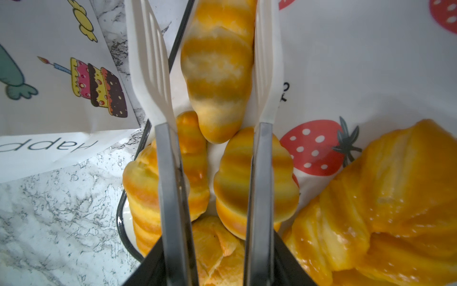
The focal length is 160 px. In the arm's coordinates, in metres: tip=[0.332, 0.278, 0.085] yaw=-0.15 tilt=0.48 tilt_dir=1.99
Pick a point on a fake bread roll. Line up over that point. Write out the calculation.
Fake bread roll: pixel (140, 177)
Going straight down, the gripper lands at: (228, 209)
Offset right in the image ≈ -0.072 m
Offset up in the image ≈ 0.019 m
Image right, in the arm's axes = (cos(yaw), sin(yaw)) = (cos(-0.15), sin(-0.15)) = (0.989, -0.149)
Image up, in the arm's axes = (-sin(yaw), cos(yaw)) = (0.149, 0.989)
Move = offset right * image right + offset up * image up = -0.072 * (0.989, -0.149) + 0.019 * (0.149, 0.989) = (-0.068, 0.030) m
New position = tip + move = (0.332, 0.278) + (-0.068, 0.030) = (0.264, 0.308) m
Length of the move = sqrt((-0.068)^2 + 0.030^2) = 0.074 m
Lined up already (within 0.02 m)? 0.074 >= 0.02, so no
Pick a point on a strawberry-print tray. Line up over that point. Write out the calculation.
Strawberry-print tray: pixel (370, 58)
Going straight down, the gripper lands at: (228, 209)
Offset right in the image ≈ 0.103 m
Offset up in the image ≈ 0.106 m
Image right, in the arm's axes = (cos(yaw), sin(yaw)) = (cos(-0.15), sin(-0.15)) = (0.989, -0.149)
Image up, in the arm's axes = (-sin(yaw), cos(yaw)) = (0.149, 0.989)
Move = offset right * image right + offset up * image up = 0.103 * (0.989, -0.149) + 0.106 * (0.149, 0.989) = (0.118, 0.089) m
New position = tip + move = (0.332, 0.278) + (0.118, 0.089) = (0.450, 0.367) m
Length of the move = sqrt(0.118^2 + 0.089^2) = 0.148 m
Lined up already (within 0.02 m)? 0.148 >= 0.02, so no
